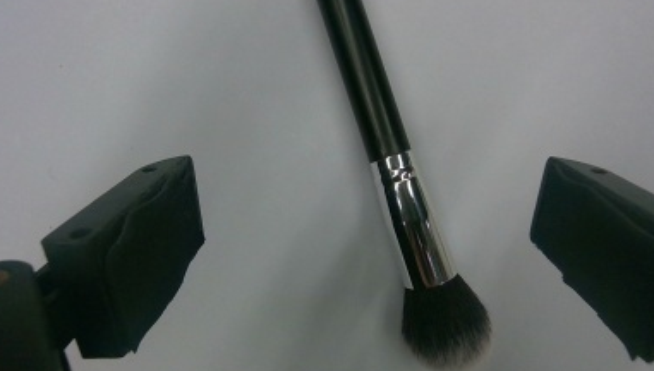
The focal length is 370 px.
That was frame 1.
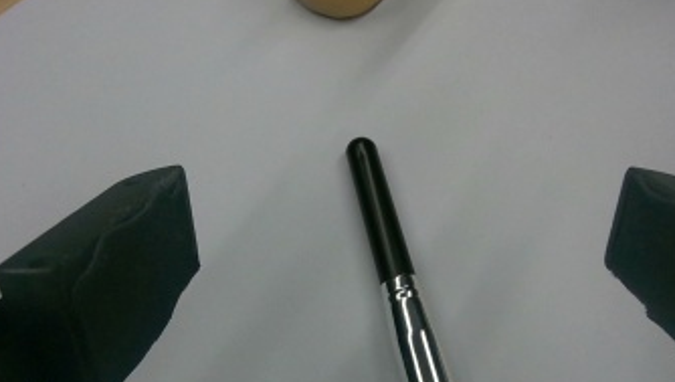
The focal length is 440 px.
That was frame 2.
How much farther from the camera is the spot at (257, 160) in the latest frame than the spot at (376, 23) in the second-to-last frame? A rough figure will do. 9 centimetres.
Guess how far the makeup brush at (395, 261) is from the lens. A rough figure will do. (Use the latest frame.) 20 centimetres.
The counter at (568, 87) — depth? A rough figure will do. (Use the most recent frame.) 25 centimetres.
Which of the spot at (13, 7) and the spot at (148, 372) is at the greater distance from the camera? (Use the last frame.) The spot at (13, 7).
